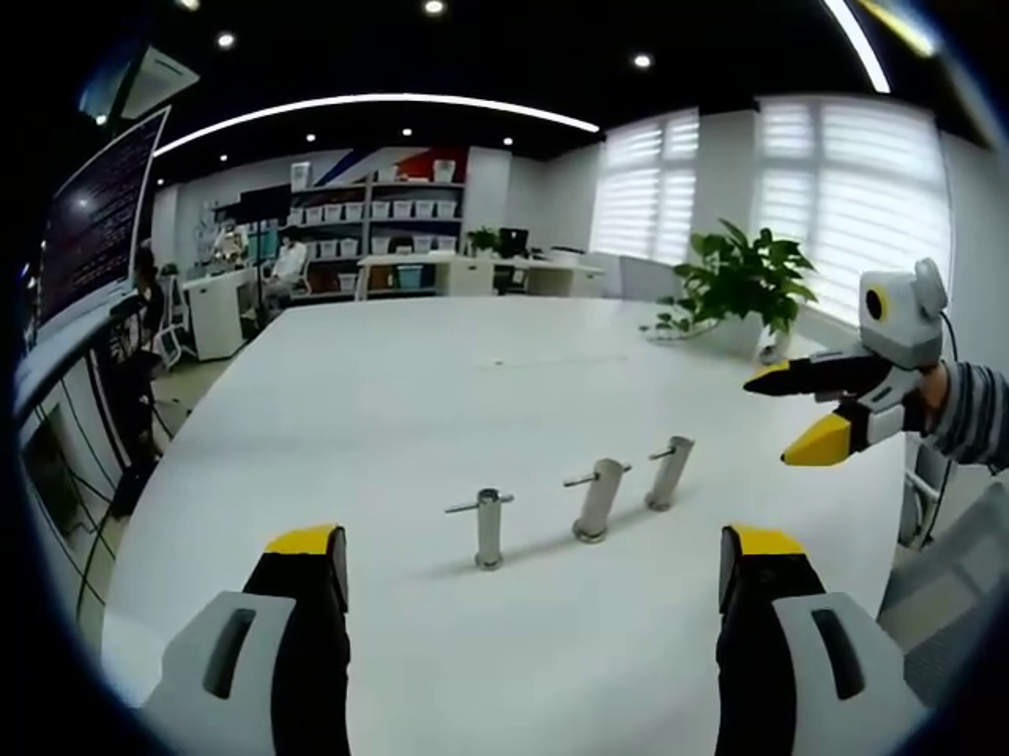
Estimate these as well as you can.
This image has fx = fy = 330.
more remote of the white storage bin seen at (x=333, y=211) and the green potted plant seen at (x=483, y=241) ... white storage bin
